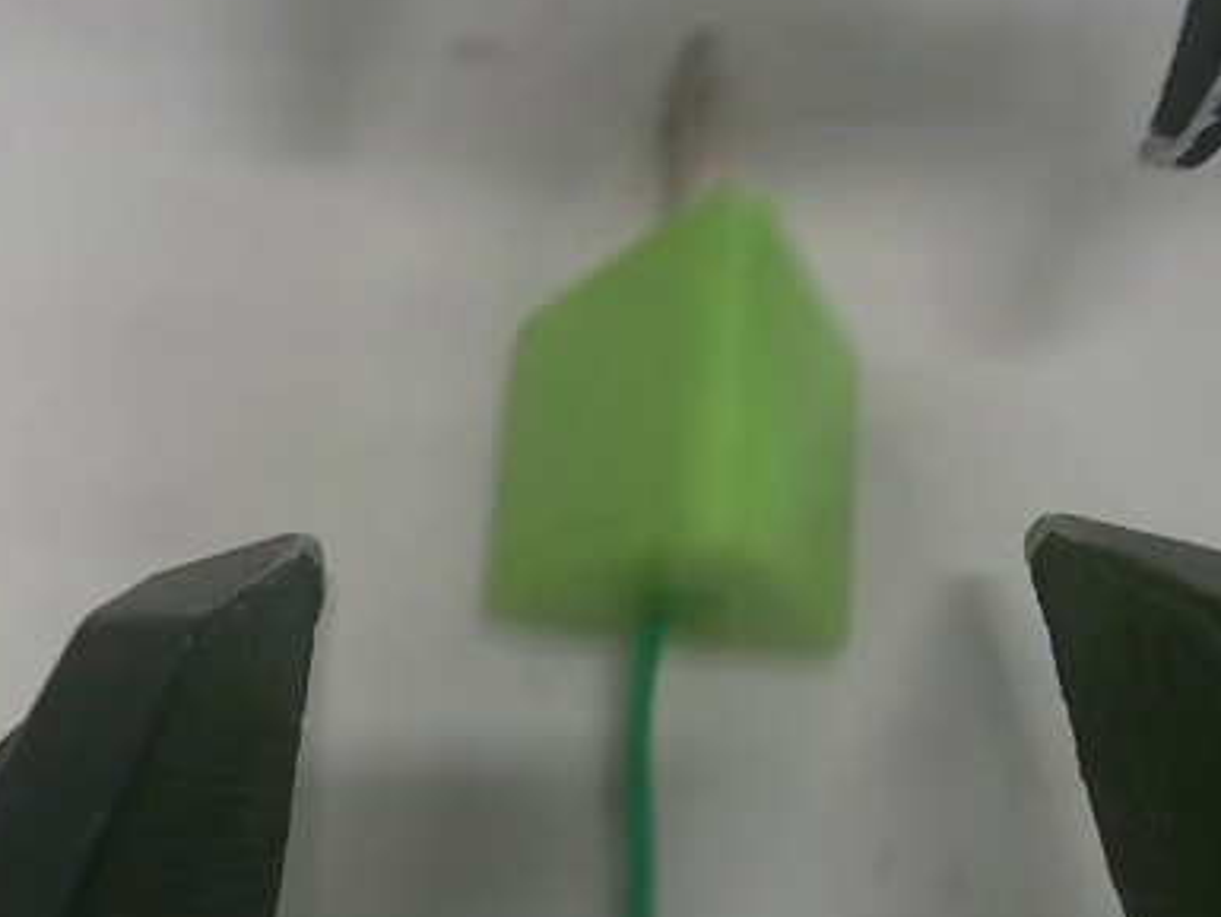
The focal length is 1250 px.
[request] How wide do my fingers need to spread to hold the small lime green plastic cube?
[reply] Around 32 millimeters
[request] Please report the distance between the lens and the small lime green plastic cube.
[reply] Around 95 millimeters
